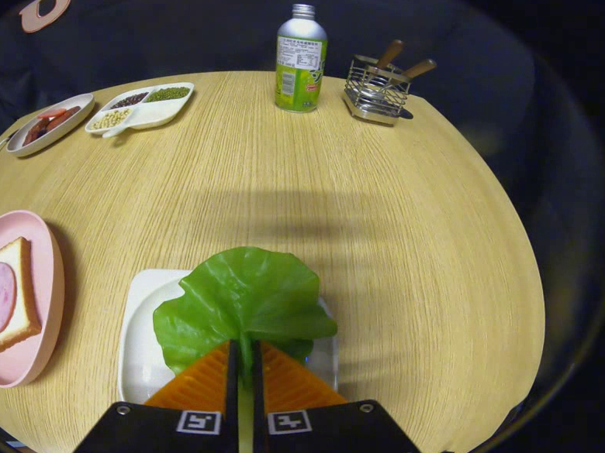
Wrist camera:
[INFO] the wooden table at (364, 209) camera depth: 234 mm
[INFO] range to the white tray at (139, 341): 126 mm
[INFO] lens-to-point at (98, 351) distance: 117 mm
